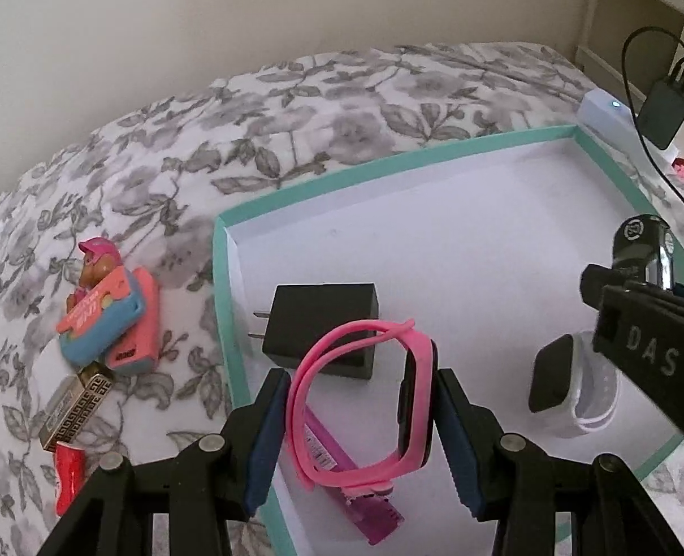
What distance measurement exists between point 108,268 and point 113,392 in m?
0.088

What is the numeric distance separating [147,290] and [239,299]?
6.9 centimetres

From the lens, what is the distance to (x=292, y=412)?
108mm

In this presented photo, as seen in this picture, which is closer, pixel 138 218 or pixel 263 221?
pixel 263 221

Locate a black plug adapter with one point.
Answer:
[323,329]

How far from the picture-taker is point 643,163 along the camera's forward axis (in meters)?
0.230

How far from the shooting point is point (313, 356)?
113 mm

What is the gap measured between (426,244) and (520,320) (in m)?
0.073

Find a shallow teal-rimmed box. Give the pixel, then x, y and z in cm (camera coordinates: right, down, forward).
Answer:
[221,296], at (-6.5, 1.0, 18.0)

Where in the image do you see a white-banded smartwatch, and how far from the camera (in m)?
[568,387], 0.122 m

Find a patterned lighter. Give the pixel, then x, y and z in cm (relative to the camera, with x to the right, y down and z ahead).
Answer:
(77, 403), at (-17.2, 7.8, 16.6)

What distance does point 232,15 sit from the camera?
1.132 feet

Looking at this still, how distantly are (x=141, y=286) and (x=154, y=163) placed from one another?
16.7 cm

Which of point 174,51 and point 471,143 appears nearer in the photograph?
point 471,143

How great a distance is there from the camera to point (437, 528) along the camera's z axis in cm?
12.9

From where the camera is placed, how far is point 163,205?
0.867 feet

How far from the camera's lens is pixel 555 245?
0.649 feet

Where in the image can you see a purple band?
[360, 504]

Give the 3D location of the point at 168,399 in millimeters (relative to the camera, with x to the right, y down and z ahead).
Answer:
(-105, 72, 181)

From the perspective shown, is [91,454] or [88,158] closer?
[91,454]

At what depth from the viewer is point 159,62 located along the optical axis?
37.0 cm

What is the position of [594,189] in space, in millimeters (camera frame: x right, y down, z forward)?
(200, -73, 219)

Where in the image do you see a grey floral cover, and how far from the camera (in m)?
(302, 115), 0.302 m
